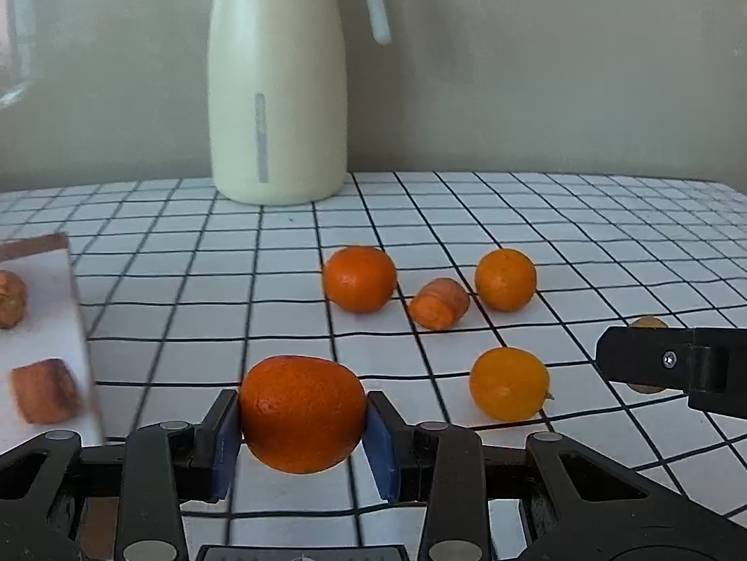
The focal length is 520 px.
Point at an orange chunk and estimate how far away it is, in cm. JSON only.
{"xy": [438, 303], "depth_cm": 27.3}
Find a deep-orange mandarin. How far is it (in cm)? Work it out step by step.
Pixel: (301, 412)
Opposite edges: (302, 356), (302, 474)
Size in pixels = 474 − 356 = 118 px
Physical size ≈ 3.2 cm
Distance = focal length × physical size ÷ size in pixels = 520 × 3.2 ÷ 118 = 14.1 cm
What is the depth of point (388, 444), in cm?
10.6
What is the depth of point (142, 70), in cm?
54.0
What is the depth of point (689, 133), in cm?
57.2
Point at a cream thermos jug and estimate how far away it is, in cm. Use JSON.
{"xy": [278, 74], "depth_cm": 41.8}
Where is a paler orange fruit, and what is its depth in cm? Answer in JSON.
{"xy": [509, 384], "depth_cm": 20.7}
